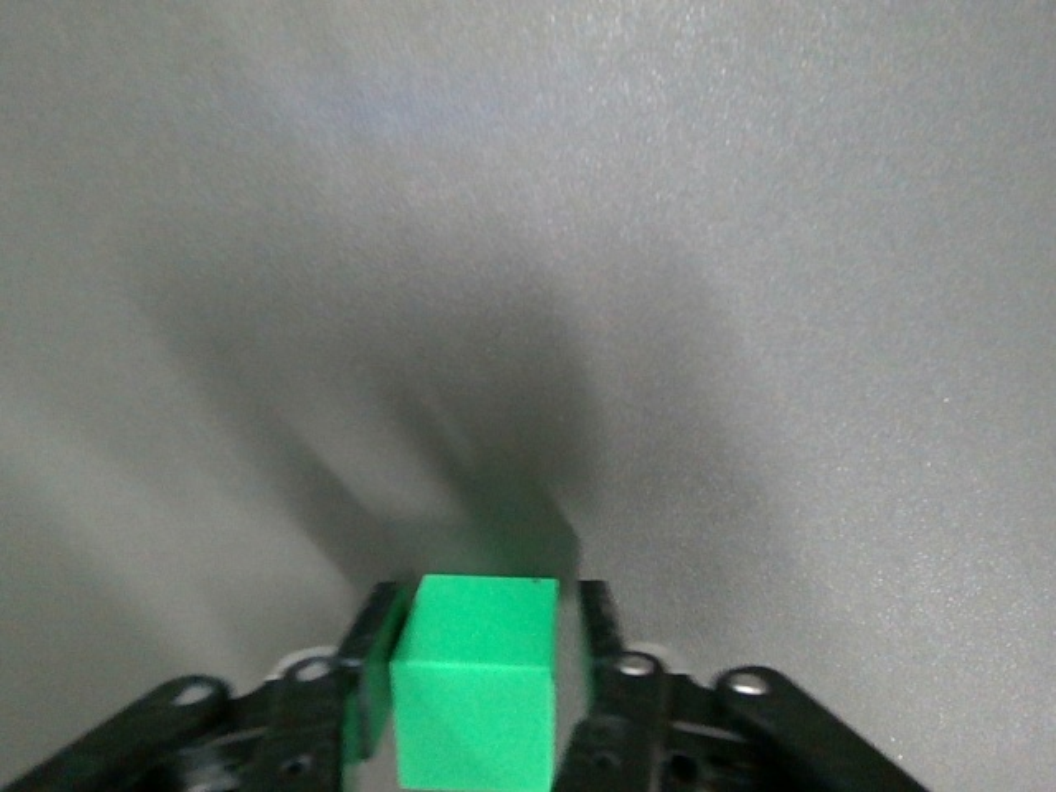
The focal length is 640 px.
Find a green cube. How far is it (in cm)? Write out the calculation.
Location: (471, 667)
Edges: (393, 682), (553, 684)
Span in the image = √((553 − 393)² + (684 − 682)²) = 160 px
Physical span ≈ 3.3 cm
Depth = focal length × physical span / span in the image = 640 × 3.3 / 160 = 13.2 cm
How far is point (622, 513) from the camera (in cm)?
15.5
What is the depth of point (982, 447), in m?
0.15
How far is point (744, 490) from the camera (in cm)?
15.2
